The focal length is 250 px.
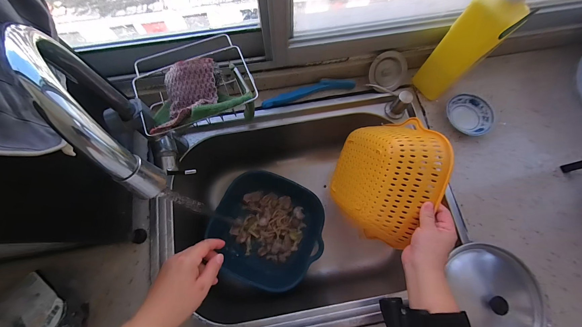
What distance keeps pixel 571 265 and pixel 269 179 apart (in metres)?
0.639

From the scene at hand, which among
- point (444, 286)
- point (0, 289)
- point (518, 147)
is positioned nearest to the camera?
point (444, 286)

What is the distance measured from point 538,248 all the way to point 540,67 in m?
0.401

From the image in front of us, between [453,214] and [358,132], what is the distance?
0.807ft

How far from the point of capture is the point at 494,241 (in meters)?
0.476

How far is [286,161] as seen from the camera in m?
0.714

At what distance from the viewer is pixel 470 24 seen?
393 mm

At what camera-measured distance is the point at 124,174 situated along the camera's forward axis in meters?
0.202

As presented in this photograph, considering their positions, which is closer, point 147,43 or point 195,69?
point 195,69

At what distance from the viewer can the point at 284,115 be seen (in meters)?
0.568

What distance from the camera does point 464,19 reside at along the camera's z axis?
39.8 centimetres

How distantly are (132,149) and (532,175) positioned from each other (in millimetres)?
822

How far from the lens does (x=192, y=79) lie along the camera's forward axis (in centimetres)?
36.9

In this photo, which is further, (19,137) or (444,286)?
(444,286)

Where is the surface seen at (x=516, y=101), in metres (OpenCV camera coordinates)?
(0.511, -0.140, 0.559)

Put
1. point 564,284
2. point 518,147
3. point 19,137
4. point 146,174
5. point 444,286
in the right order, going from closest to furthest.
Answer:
1. point 146,174
2. point 19,137
3. point 444,286
4. point 564,284
5. point 518,147

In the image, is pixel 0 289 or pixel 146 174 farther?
pixel 0 289

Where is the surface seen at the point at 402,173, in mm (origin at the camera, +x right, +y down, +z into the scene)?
(179, 15, 395)

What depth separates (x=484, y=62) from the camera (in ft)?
1.879

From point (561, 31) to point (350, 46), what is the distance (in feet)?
1.462

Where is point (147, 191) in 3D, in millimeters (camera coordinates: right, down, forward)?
(-129, 25, 221)

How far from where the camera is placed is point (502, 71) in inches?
21.93

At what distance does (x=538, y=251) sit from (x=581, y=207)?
0.470 ft
